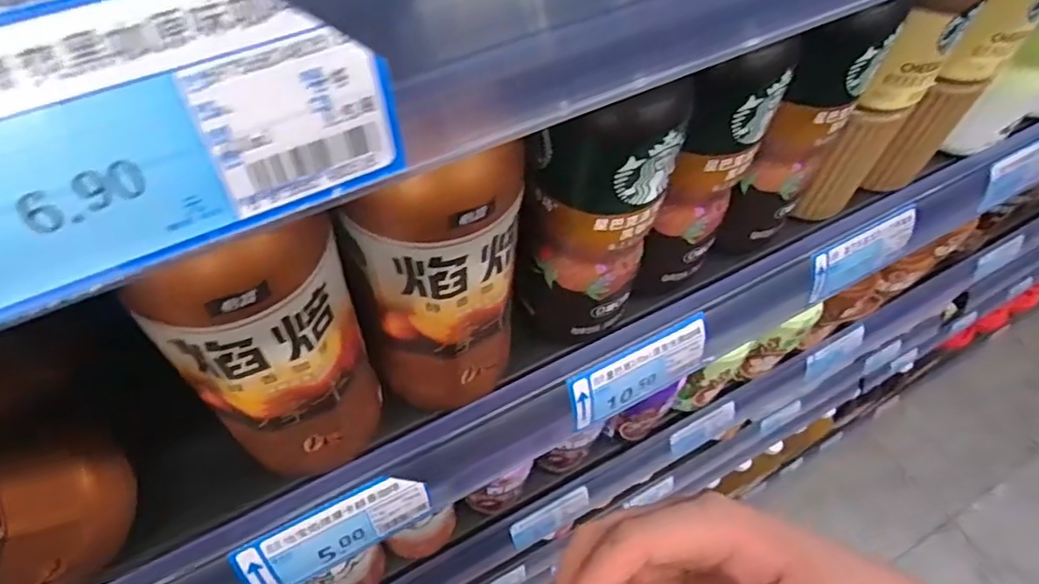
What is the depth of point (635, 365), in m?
0.317
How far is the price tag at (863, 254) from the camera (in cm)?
36.8
